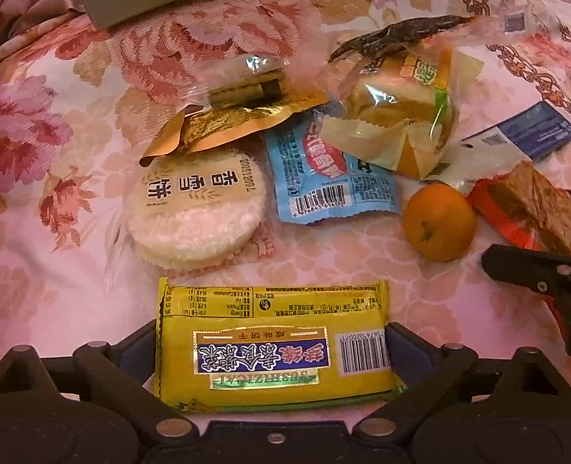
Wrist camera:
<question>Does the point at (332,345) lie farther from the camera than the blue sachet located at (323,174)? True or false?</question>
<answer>false</answer>
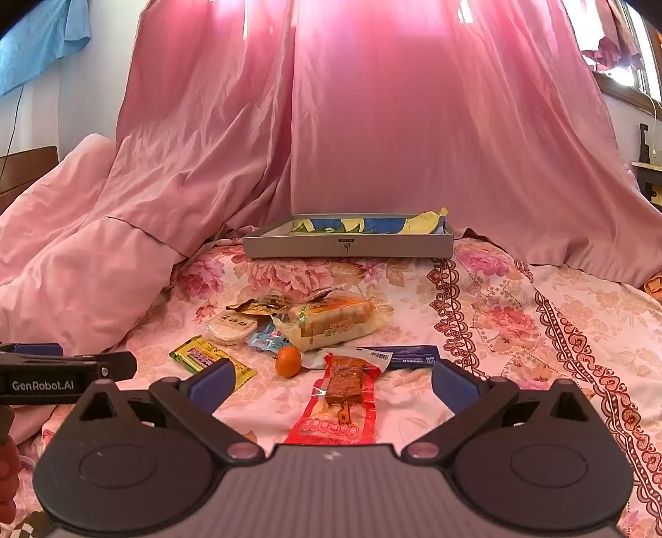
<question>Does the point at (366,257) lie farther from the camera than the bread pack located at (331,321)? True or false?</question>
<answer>true</answer>
